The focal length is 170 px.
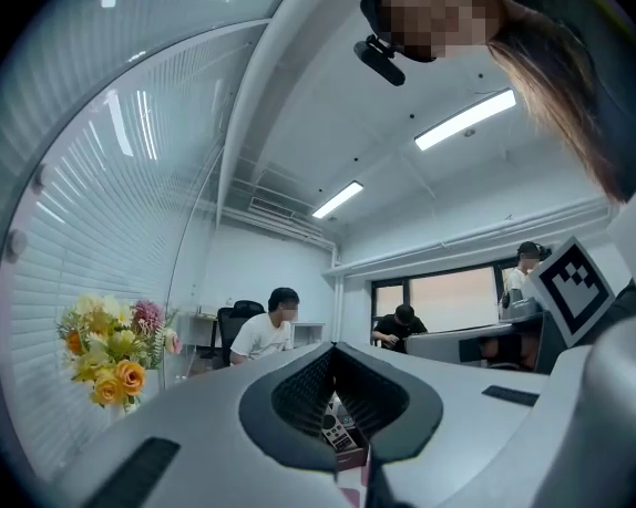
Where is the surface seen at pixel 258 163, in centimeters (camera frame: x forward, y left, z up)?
(269.1, 104.6, 158.7)

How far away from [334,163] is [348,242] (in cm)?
210.8

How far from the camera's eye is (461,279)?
95.57 inches

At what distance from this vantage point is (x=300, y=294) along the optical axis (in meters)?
3.916

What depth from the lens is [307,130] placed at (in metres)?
2.100

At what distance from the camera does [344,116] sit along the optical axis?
72.80 inches

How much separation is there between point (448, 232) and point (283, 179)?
3.119 m

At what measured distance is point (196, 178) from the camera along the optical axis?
100.0 centimetres

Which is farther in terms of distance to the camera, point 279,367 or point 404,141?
point 404,141

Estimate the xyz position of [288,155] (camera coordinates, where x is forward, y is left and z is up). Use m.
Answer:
(2.569, 0.502, 1.635)

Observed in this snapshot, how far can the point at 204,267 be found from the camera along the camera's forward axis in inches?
106.31

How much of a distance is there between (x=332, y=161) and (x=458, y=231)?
2334 millimetres

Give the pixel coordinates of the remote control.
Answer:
[336, 429]

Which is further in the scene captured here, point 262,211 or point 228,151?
point 262,211

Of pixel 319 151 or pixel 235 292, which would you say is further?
pixel 235 292

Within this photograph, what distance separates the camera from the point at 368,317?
3.643 meters

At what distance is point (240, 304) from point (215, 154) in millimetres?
1357

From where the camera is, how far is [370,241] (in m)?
3.637
